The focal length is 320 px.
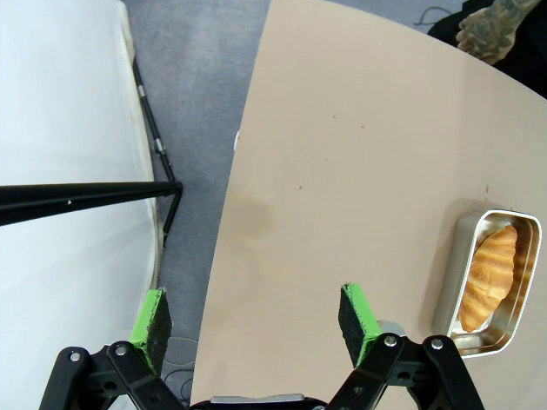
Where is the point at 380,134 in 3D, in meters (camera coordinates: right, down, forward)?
(0.122, -0.081, 0.339)

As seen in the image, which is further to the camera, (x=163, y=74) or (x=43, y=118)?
(x=163, y=74)

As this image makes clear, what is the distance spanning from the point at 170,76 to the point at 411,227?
1.289 metres

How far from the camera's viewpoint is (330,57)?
332mm

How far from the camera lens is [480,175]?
0.345m

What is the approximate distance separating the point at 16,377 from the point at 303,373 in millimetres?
656

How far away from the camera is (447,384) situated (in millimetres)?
74

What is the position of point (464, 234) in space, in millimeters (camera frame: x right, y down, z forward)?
(228, 33, 328)

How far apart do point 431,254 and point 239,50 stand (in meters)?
1.232

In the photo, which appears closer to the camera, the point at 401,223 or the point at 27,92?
the point at 401,223

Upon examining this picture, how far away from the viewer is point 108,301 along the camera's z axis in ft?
3.015

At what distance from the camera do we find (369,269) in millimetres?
352

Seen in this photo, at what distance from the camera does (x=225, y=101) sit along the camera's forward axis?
1296mm

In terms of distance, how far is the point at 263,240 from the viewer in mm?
347

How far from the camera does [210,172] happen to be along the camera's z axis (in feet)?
4.342

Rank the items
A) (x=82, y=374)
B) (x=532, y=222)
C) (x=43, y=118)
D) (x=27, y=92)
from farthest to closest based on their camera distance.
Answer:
1. (x=43, y=118)
2. (x=27, y=92)
3. (x=532, y=222)
4. (x=82, y=374)

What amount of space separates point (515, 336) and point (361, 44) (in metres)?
0.488
